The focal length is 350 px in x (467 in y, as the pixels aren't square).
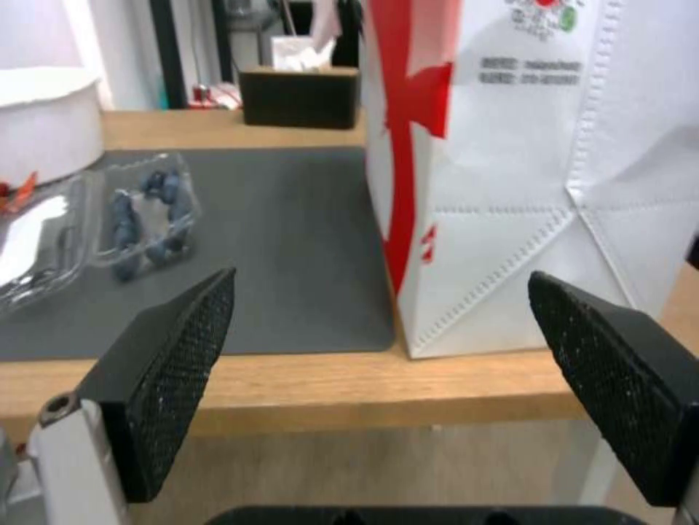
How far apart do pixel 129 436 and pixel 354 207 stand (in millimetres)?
389

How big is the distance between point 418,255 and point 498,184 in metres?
0.058

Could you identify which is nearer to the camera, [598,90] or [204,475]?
[598,90]

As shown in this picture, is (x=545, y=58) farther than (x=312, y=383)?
No

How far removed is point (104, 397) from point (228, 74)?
1.522 meters

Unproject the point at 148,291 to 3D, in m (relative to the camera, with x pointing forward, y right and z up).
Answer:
(0.326, -0.188, -0.018)

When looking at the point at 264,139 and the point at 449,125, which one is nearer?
the point at 449,125

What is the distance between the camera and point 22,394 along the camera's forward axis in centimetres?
24.2

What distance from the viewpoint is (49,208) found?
37.3cm

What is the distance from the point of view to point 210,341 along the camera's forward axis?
102 mm

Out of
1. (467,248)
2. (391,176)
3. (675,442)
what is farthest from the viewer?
(391,176)

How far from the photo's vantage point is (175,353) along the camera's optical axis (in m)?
0.084

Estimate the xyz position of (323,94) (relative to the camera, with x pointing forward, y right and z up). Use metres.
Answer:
(0.651, -0.049, 0.238)

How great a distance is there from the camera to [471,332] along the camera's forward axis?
10.02 inches

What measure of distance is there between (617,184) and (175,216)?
15.65 inches

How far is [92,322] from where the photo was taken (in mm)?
295

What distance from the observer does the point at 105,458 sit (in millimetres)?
65

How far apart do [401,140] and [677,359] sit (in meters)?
0.189

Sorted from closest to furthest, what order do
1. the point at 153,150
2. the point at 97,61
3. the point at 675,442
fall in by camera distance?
the point at 675,442 → the point at 153,150 → the point at 97,61

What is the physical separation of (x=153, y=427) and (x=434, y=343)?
20.9 centimetres

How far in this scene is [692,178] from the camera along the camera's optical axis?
0.205 meters

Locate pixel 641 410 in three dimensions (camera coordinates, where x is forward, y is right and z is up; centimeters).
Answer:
(7.7, 6.4, -2.4)

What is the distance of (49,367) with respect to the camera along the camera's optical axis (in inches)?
10.23
